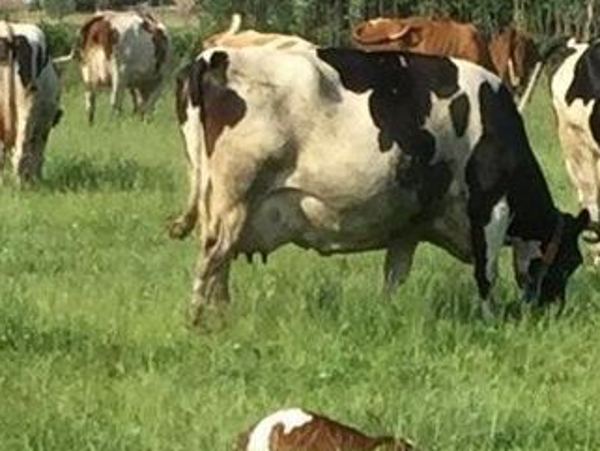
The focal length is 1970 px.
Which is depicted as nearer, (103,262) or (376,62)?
(376,62)

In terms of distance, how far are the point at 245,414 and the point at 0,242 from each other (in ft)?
20.6

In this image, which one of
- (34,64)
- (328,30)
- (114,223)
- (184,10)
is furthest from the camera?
(184,10)

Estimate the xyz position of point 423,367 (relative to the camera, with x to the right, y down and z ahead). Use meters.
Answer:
(0.59, 0.68, 9.39)

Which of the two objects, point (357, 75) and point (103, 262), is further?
point (103, 262)

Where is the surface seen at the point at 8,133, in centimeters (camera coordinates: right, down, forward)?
(-284, -89, 1922)

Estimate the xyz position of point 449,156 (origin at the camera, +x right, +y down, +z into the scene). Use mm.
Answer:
(849, -393, 11138)

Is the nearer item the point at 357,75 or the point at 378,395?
the point at 378,395

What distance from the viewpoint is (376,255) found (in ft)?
45.7

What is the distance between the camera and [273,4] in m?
53.6

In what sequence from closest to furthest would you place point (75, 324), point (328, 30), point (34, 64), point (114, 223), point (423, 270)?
point (75, 324) < point (423, 270) < point (114, 223) < point (34, 64) < point (328, 30)

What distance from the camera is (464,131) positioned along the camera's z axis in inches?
442

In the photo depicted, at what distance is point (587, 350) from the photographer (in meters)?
9.84

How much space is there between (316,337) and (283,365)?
657 millimetres

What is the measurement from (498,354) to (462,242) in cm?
161

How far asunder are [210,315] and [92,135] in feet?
47.4

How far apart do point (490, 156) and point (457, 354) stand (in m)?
1.86

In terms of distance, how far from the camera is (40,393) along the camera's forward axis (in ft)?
28.3

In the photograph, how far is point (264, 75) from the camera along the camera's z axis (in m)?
10.7

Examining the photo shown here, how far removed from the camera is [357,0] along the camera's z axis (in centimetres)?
5325

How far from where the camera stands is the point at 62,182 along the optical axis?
61.9 feet

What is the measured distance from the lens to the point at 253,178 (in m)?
10.6

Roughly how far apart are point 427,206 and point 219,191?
1.23m
